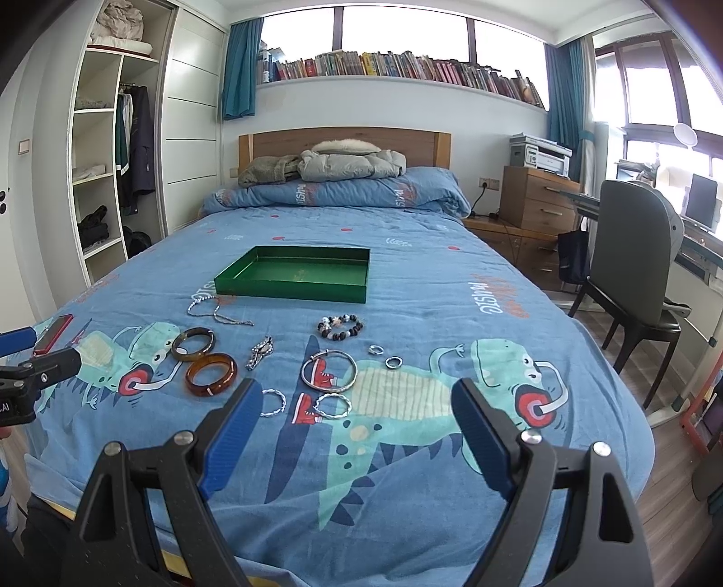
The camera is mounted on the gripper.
From the viewpoint of this photo, pixel (238, 146) is 1808 millimetres away.
The vector from pixel (249, 460) to pixel (215, 119) has a length of 2401 millimetres.
For pixel (228, 417) versus pixel (249, 460), the deeper object is pixel (249, 460).
